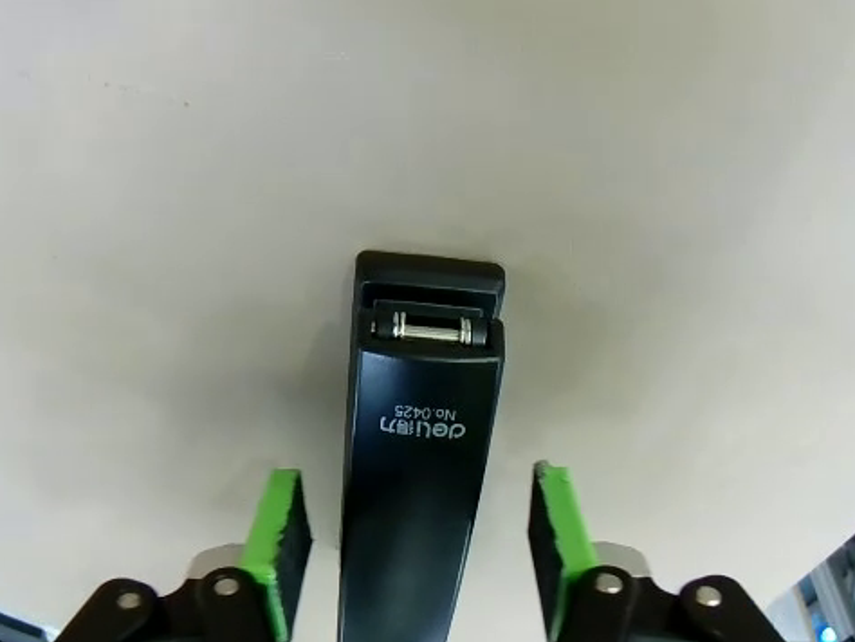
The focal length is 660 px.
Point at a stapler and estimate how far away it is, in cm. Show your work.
Pixel: (415, 412)
Edges: (343, 472), (482, 481)
Apparent size = √((482 − 343)² + (481 − 472)²) = 139 px
Real size ≈ 2.8 cm
Depth = focal length × real size ÷ apparent size = 660 × 2.8 ÷ 139 = 13.3 cm
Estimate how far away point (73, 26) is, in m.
0.12
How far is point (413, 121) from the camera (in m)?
0.13
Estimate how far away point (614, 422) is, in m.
0.17
